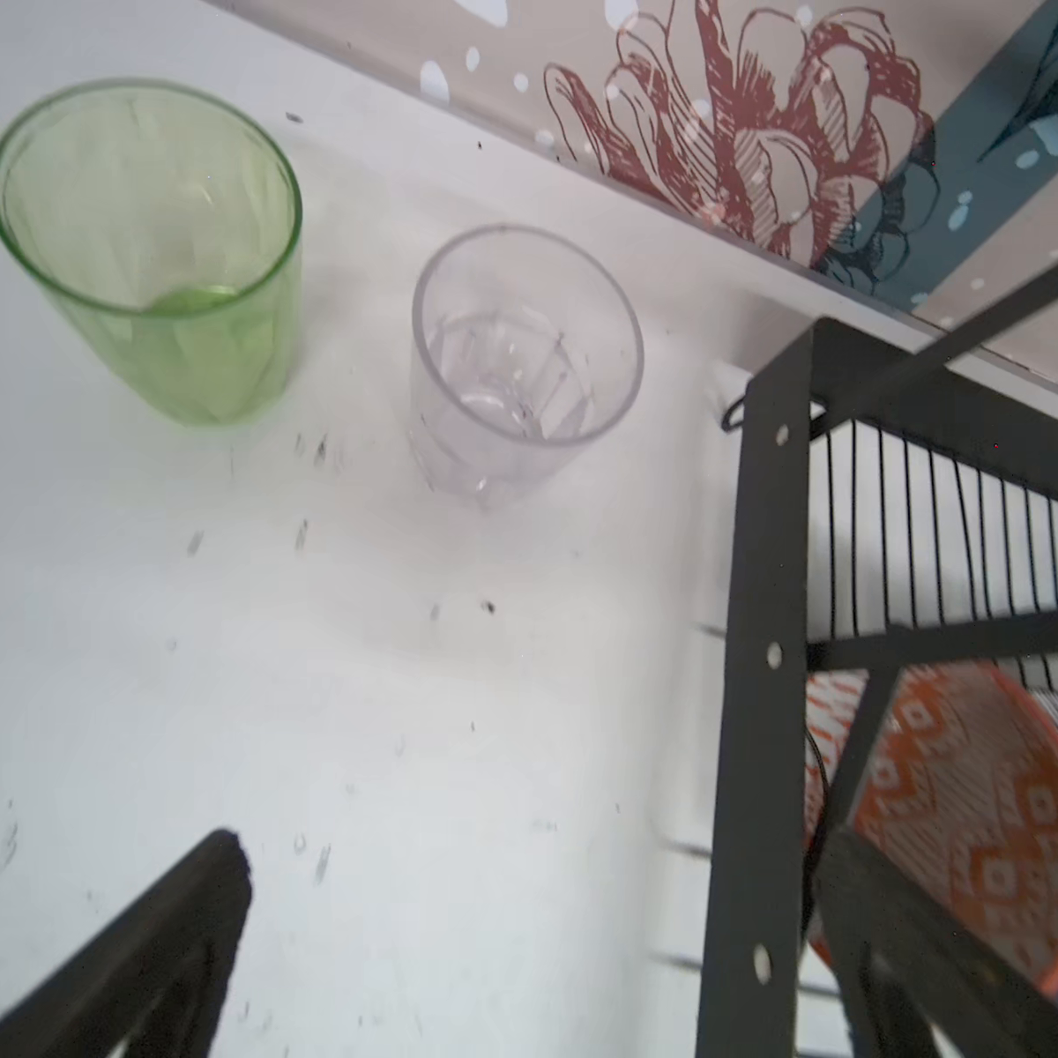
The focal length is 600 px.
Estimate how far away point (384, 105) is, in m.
0.336
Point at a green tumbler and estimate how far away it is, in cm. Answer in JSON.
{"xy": [141, 189], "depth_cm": 21.3}
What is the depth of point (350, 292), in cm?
29.3
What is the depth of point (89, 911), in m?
0.194
